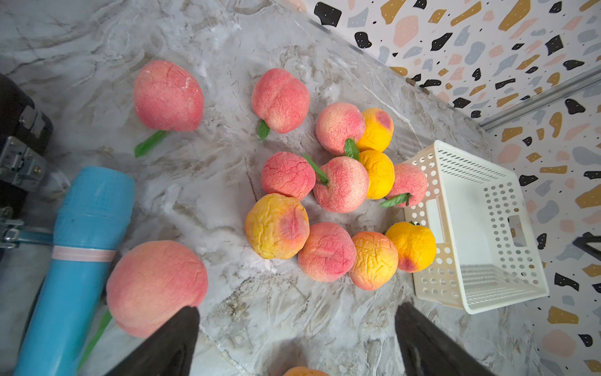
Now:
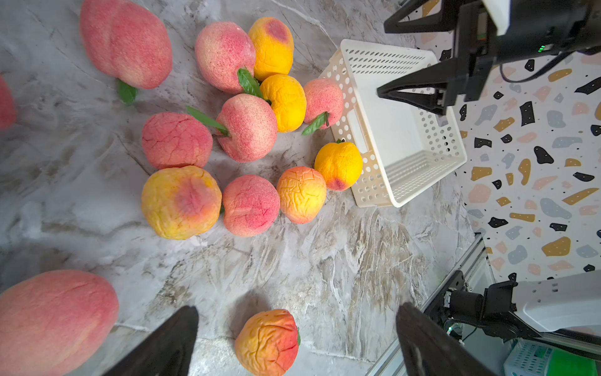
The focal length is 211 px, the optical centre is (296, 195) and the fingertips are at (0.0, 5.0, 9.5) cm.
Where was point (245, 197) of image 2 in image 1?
[331, 241]
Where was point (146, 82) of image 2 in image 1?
[282, 128]
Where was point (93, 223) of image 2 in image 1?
[204, 216]
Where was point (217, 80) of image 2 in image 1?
[329, 141]
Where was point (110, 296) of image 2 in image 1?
[206, 282]
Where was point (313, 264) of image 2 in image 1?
[361, 339]
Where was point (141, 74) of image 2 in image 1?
[283, 122]
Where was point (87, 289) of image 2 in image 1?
[197, 267]
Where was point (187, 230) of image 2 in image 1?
[279, 250]
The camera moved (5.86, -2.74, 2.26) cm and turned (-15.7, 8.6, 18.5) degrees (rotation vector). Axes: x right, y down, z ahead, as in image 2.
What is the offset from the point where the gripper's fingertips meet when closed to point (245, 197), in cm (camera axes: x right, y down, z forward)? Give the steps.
Match in image 1: (331, 241)
Lens distortion: small
Without the rotation = (331, 241) rotated by (15.7, -8.6, -18.5) degrees = (302, 175)
Parallax in x = 302 - 245 = 57 px
Pixels from centre = 302 - 296 = 6 px
Depth = (focal length · move right - pixels from centre · move ahead) / parallax = (211 · 5.86 - 6 · 2.26) / 57 = (1236.46 - 13.56) / 57 = 1222.9 / 57 = 21.5 cm
Right of the camera = (x - centre x) · depth / focal length = (245 - 296) · 21.5 / 211 = -5.2 cm
Down from the camera = (y - centre y) · depth / focal length = (197 - 195) · 21.5 / 211 = 0.2 cm
From the fingertips = (right, down, depth) - fingertips = (-5.2, 0.2, 21.5) - (0.0, 5.0, 9.5) = (-5.2, -4.8, 12.0) cm
Would closing now pinch that exact spot? no
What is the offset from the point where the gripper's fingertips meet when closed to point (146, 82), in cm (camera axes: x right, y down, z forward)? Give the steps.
Match in image 1: (282, 128)
Lens distortion: small
Without the rotation = (282, 128) rotated by (15.7, -8.6, -18.5) degrees = (211, 69)
Parallax in x = 211 - 146 = 65 px
Pixels from centre = 211 - 296 = -85 px
Depth = (focal length · move right - pixels from centre · move ahead) / parallax = (211 · 5.86 - (-85) · 2.26) / 65 = (1236.46 - (-192.1)) / 65 = 1428.56 / 65 = 22.0 cm
Right of the camera ≈ -15.6 cm
Down from the camera ≈ -11.0 cm
From the fingertips = (right, down, depth) - fingertips = (-15.6, -11.0, 22.0) - (0.0, 5.0, 9.5) = (-15.6, -16.0, 12.5) cm
Would closing now pinch that exact spot? no
